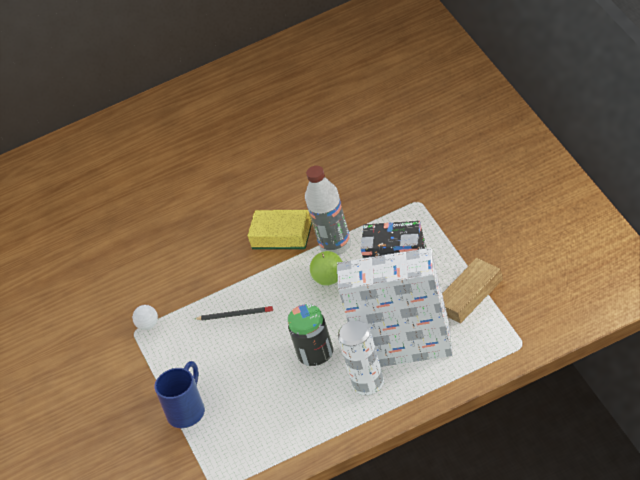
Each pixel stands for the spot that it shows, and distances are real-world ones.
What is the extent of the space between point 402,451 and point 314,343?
0.901 m

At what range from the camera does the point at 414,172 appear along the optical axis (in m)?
3.673

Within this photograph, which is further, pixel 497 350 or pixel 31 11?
pixel 31 11

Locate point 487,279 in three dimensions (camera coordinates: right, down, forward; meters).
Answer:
(0.284, 0.067, 3.411)

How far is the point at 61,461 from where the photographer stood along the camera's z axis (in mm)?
3358

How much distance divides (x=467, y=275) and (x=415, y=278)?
238 mm

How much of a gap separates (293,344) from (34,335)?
19.93 inches

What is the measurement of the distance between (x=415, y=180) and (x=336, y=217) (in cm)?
22.1

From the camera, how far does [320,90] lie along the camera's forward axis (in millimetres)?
3887

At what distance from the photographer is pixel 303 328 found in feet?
10.903

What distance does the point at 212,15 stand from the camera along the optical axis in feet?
12.951

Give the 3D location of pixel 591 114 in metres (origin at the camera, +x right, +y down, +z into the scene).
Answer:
(0.459, -0.212, 3.407)

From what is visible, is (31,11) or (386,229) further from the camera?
(31,11)

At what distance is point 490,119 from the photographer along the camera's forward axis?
12.241ft

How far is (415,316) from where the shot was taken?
10.738 ft

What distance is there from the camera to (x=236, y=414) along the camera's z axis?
3.351 meters

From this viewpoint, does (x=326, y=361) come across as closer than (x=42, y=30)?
Yes
